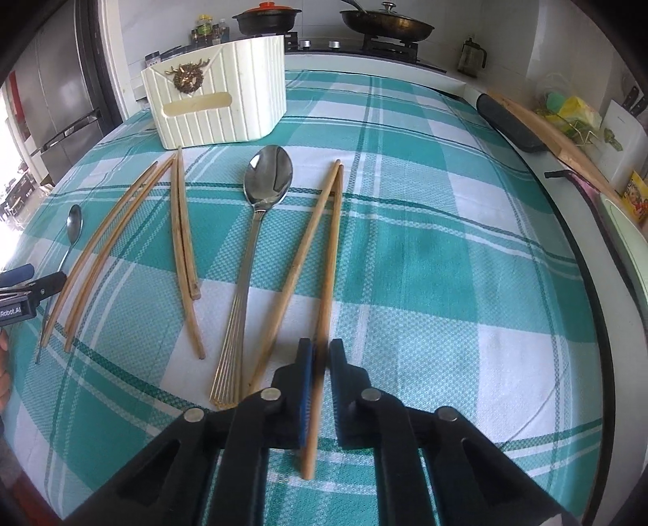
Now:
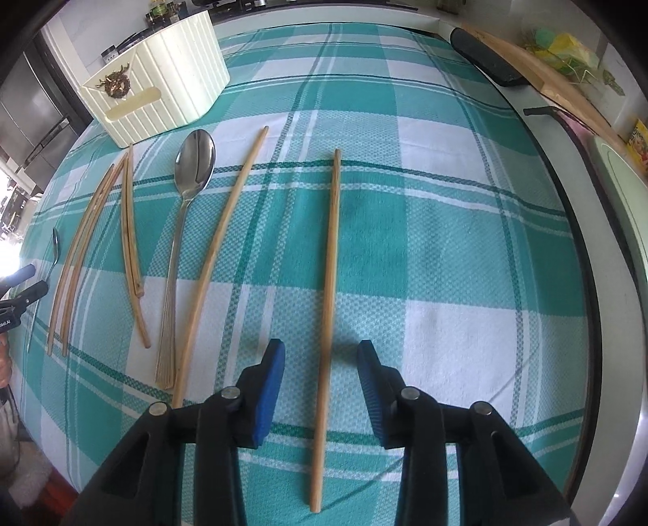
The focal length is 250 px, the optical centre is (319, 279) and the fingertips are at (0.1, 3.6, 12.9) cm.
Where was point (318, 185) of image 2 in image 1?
[396, 221]
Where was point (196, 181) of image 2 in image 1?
[274, 191]
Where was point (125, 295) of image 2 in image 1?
[172, 295]
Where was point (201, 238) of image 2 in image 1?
[279, 250]
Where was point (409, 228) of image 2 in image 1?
[473, 266]
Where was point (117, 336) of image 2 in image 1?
[153, 341]
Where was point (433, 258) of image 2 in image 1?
[493, 291]
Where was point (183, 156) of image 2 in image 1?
[261, 163]
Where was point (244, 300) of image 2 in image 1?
[334, 316]
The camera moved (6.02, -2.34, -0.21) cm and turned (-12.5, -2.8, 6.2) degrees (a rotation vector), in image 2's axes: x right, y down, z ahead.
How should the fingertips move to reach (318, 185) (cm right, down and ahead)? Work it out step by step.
Match in image 1: (396, 221)
Lens distortion: small
Without the rotation = (396, 221) rotated by (12.5, 2.8, -6.2) degrees = (406, 148)
Parallax in x = 406 − 318 = 88 px
Pixels from centre = 406 − 319 = 87 px
Depth = (focal length × move right − pixels from centre × move ahead) / parallax = (250 × 6.02 − 87 × (-0.21)) / 88 = (1505 − (-18.27)) / 88 = 1523.27 / 88 = 17.3 cm
Right of the camera ≈ 0.0 cm
Down from the camera ≈ -6.9 cm
From the fingertips = (right, down, depth) − fingertips = (0.0, -6.9, 17.3) − (0.1, 3.6, 12.9) = (-0.1, -10.5, 4.4) cm
Between the fingers? no
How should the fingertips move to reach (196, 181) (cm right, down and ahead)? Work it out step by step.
Match in image 1: (274, 191)
Lens distortion: too large to triangulate
Depth ≈ 16.7 cm
Right of the camera ≈ -9.6 cm
Down from the camera ≈ -7.7 cm
From the fingertips = (right, down, depth) − fingertips = (-9.6, -7.7, 16.7) − (0.1, 3.6, 12.9) = (-9.7, -11.3, 3.8) cm
Between the fingers? no
